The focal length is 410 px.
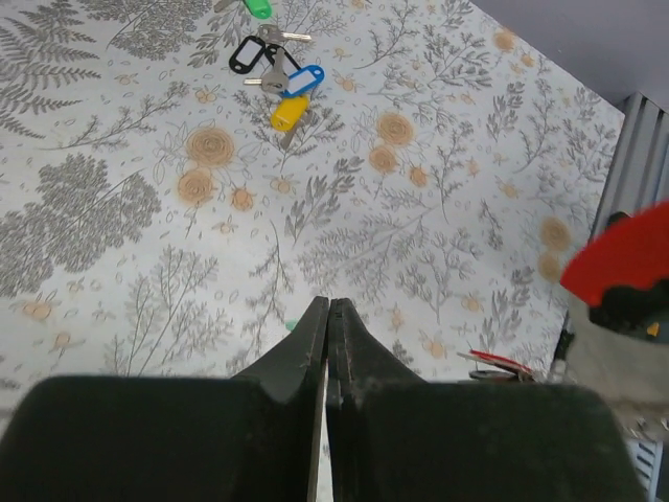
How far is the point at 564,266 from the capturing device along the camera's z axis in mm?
420

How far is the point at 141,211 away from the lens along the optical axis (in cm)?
31.7

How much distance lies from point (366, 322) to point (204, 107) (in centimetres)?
23.7

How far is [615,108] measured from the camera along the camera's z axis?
0.527 meters

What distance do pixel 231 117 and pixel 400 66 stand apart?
201 millimetres

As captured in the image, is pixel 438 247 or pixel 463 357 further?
pixel 438 247

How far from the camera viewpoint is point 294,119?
0.378 meters

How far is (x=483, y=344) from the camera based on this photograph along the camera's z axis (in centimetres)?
36.5

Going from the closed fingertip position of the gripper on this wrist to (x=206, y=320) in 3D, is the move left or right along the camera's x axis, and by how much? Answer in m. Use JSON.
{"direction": "left", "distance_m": 0.095}

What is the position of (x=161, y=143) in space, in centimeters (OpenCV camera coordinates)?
(-14.7, -9.5, 33.9)

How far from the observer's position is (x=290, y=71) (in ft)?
1.293

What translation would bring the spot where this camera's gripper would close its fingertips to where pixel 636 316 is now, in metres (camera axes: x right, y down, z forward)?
(0.116, 0.004, 0.002)

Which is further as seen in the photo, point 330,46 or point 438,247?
point 330,46

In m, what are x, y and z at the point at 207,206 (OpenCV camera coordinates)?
(-0.107, -0.041, 0.334)

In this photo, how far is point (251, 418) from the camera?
1.32 inches

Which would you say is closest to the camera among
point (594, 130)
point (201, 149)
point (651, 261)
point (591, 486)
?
point (591, 486)

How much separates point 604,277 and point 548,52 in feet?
1.762

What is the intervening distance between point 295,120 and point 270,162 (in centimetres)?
5.0

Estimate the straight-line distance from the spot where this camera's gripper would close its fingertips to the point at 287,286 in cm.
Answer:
18.6

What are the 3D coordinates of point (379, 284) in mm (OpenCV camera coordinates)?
(37, 25, 355)

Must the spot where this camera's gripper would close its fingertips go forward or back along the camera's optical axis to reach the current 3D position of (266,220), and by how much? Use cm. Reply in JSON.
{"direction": "forward", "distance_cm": 19.5}

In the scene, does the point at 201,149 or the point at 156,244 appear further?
the point at 201,149

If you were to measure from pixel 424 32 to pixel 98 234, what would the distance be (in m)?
0.409

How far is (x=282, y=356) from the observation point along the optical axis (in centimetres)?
8.9

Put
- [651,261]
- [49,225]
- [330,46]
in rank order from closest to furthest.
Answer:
[651,261], [49,225], [330,46]

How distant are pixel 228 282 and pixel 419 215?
0.617 feet

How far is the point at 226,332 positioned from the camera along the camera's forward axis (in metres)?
0.307
